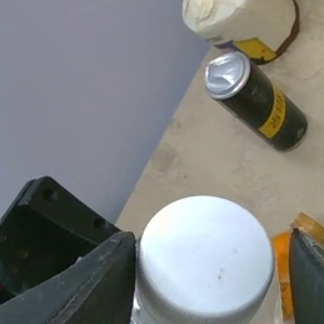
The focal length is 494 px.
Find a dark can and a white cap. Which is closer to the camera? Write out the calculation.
Dark can: at (258, 100), depth ≈ 52.2 cm
White cap: at (205, 250), depth ≈ 13.6 cm
Comparison: 13.6 < 52.2
Answer: white cap
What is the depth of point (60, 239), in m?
0.272
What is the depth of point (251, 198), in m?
0.630
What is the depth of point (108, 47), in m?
0.684
